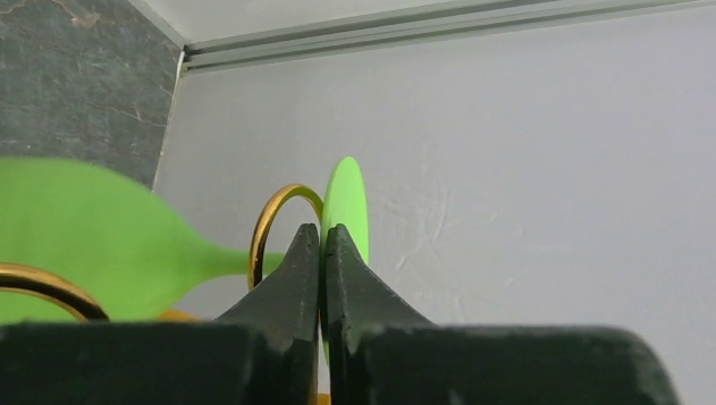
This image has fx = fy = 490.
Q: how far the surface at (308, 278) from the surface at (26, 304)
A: 96 mm
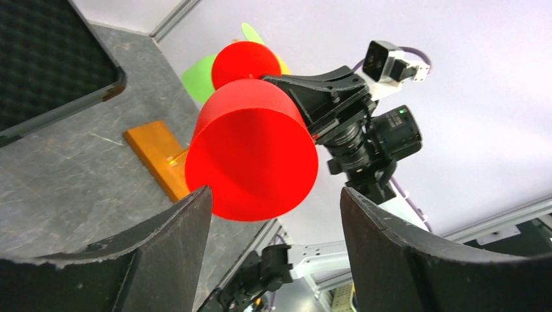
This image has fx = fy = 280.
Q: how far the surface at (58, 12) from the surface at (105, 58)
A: 91 mm
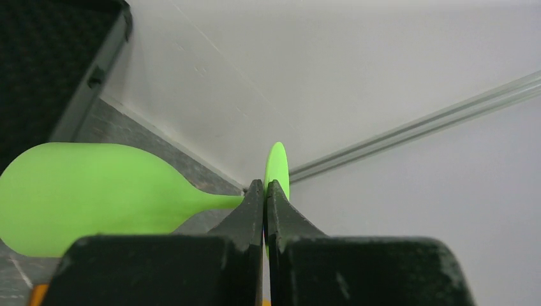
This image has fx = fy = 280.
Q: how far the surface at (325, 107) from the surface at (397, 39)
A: 176 mm
